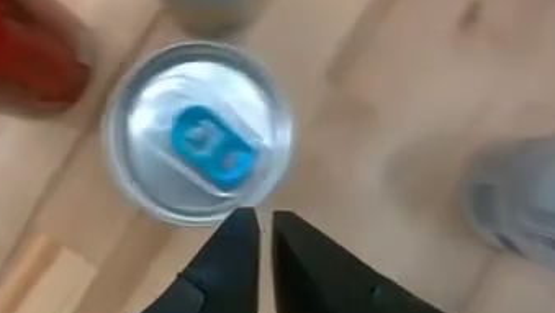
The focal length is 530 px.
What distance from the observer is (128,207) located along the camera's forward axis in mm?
275

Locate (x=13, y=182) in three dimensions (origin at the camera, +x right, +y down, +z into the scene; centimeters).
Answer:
(-14.3, 1.4, 27.4)

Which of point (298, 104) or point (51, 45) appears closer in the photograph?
point (51, 45)

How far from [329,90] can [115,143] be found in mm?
157

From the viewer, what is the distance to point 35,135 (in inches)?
10.84

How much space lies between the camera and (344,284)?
74mm

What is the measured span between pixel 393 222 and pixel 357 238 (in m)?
0.020

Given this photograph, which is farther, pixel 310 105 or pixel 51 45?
pixel 310 105

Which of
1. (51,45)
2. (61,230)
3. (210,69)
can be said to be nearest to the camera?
(210,69)

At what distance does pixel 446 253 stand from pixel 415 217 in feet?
0.076

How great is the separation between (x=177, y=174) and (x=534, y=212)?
13.4 cm

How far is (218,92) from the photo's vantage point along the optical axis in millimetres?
146

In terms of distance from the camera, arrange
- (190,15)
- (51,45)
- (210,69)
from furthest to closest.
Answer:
(190,15)
(51,45)
(210,69)

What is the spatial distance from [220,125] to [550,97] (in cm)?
20.6

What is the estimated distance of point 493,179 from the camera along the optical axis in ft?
0.795

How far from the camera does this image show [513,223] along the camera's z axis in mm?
222

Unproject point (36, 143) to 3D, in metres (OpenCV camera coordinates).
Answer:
(-0.131, -0.007, 0.275)

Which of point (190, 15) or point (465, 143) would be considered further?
point (465, 143)

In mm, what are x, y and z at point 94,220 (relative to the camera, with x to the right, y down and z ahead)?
(-98, 34, 275)

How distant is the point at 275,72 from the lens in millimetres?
279

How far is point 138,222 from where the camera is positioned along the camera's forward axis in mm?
275

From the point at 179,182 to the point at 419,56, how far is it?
0.180m

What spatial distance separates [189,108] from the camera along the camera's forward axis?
0.145 meters
